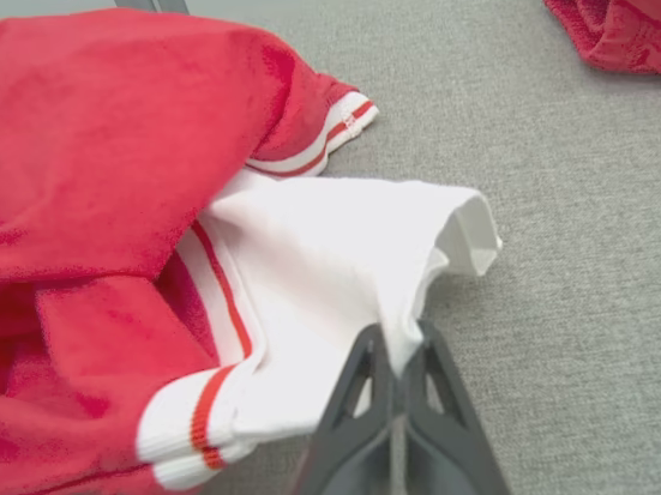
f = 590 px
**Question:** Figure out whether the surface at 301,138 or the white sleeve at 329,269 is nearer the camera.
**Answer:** The white sleeve at 329,269 is closer to the camera.

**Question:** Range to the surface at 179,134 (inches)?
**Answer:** It's roughly 7.1 inches from the lens.

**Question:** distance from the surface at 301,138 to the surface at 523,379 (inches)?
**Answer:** Approximately 4.4 inches.

